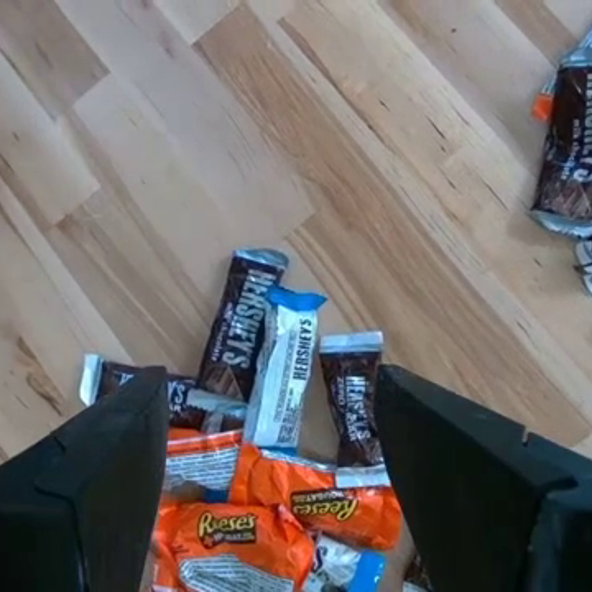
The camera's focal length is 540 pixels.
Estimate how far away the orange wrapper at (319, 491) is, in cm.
25.8
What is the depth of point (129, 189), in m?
0.300
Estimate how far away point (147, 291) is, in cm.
29.4
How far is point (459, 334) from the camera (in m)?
0.270
